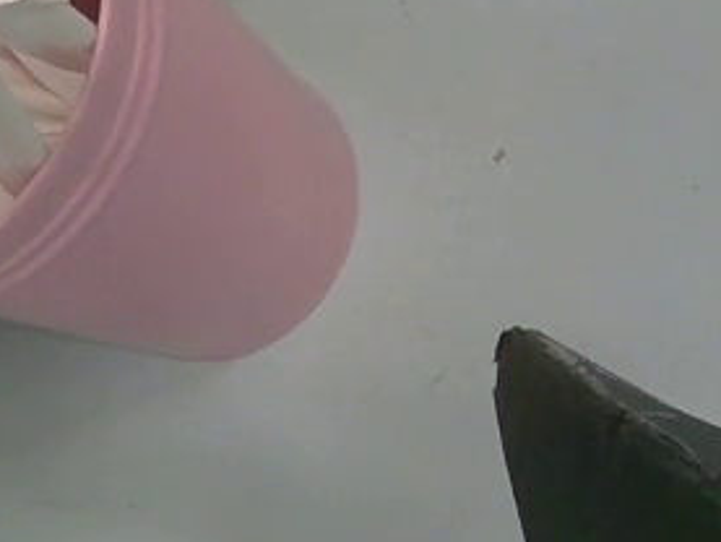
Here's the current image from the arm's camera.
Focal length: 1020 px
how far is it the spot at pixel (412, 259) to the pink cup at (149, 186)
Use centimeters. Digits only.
13
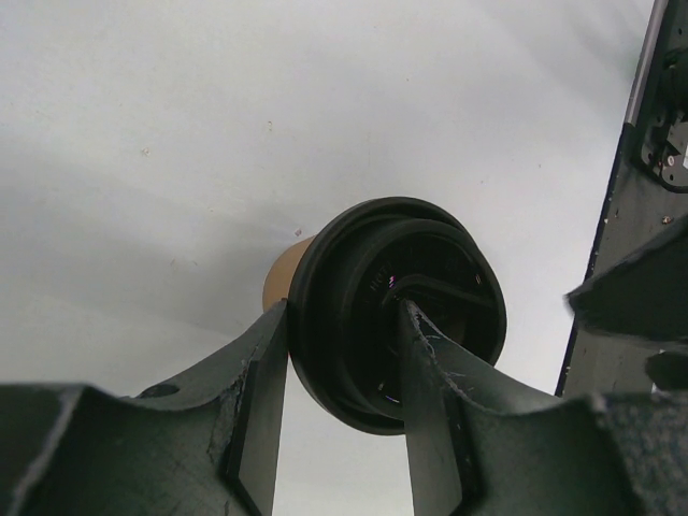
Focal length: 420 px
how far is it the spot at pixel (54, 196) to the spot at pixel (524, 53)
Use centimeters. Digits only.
33
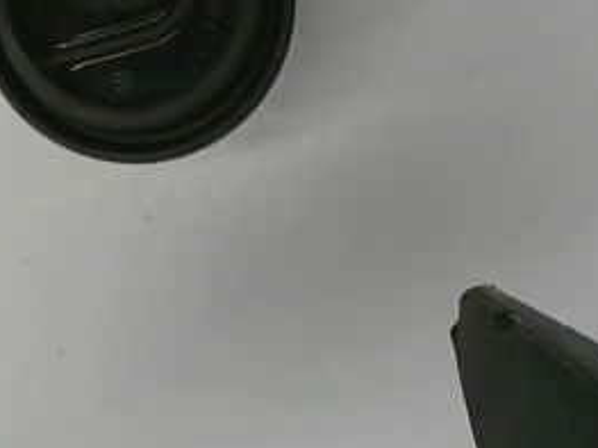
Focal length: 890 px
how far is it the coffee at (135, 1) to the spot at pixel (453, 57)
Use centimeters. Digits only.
15
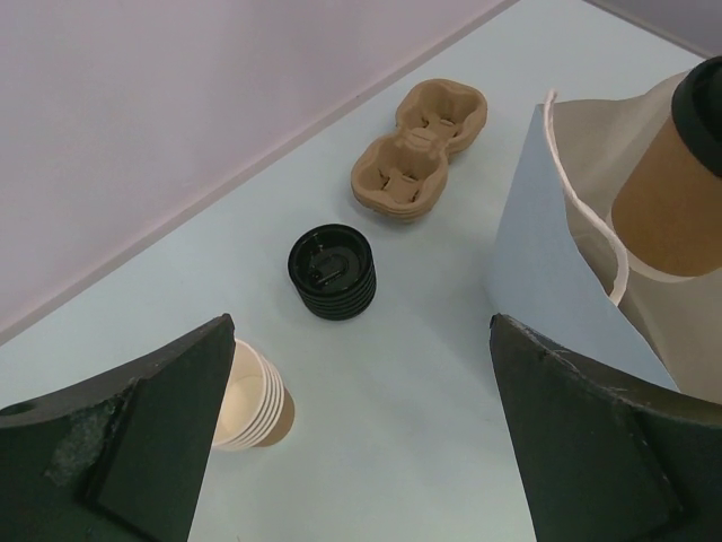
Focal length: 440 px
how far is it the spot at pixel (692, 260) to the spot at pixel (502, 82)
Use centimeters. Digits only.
51
